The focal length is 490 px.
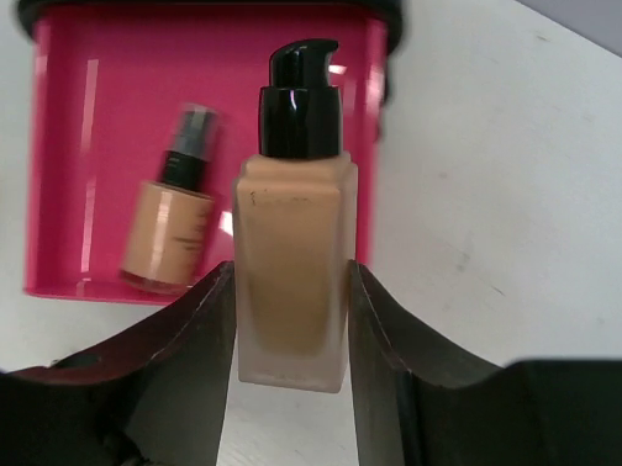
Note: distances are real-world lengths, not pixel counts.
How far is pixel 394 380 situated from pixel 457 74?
15.20 inches

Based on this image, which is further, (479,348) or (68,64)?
(479,348)

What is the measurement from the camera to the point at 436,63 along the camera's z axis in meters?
0.404

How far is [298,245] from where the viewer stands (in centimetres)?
13.2

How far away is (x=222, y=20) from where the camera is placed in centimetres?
24.7

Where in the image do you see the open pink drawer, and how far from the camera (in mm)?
(80, 104), 256 mm

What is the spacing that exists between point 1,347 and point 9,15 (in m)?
0.297

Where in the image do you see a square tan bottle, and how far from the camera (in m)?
[295,213], 0.129 m

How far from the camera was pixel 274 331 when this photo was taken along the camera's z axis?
14.2cm

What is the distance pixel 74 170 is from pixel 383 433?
238 mm

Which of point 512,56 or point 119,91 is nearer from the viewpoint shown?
point 119,91

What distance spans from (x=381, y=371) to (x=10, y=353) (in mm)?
371

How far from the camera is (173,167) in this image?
0.243m

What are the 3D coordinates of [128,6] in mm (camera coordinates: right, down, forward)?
(-91, -113, 238)

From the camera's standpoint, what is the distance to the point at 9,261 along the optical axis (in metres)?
0.374

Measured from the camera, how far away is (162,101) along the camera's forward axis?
0.851ft

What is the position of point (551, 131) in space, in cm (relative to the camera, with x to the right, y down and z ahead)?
(19.4, -8.2, 38.5)

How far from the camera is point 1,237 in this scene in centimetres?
38.0

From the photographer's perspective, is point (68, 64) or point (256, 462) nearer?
point (68, 64)
